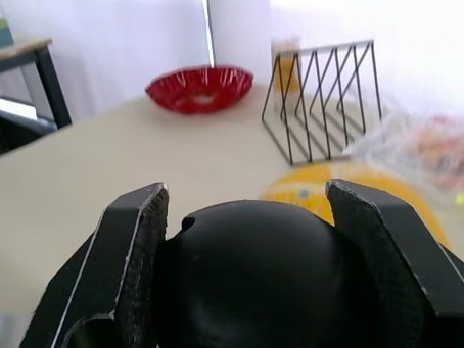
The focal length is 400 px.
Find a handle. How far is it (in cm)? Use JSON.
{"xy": [260, 315], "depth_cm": 6.5}
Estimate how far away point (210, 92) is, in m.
0.947
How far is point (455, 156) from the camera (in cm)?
54.3
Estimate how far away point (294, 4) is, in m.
0.871
